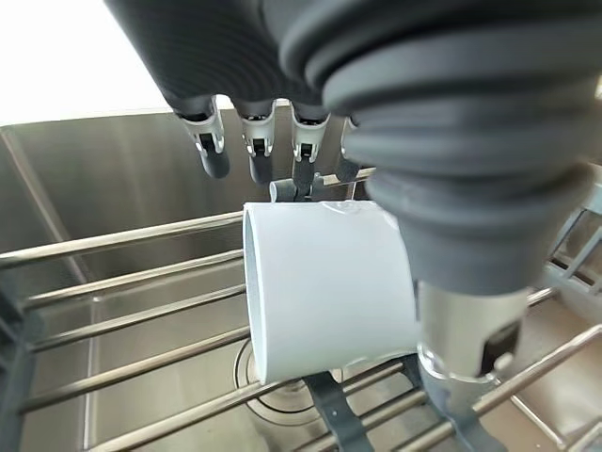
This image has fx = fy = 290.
Question: Which is the far one, point (173, 163) or point (511, 224)?
Answer: point (173, 163)

Question: Farther one, point (127, 177) or point (388, 17)?
Answer: point (127, 177)

Question: How much distance lies between point (133, 155) and point (127, 177), point to point (meters)?
Answer: 0.021 m

